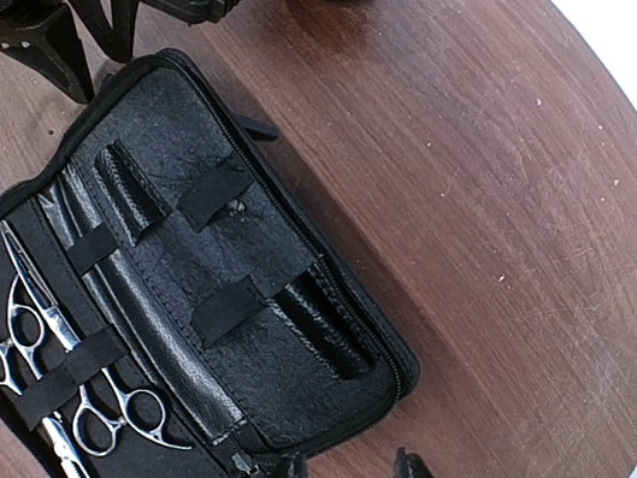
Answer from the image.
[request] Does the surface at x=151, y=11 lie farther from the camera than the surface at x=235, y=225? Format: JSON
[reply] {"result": true}
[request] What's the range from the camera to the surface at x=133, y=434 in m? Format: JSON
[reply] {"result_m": 0.186}
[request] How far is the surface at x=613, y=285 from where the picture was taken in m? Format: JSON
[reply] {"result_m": 0.289}
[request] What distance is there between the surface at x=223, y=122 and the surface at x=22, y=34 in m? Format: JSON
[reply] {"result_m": 0.110}
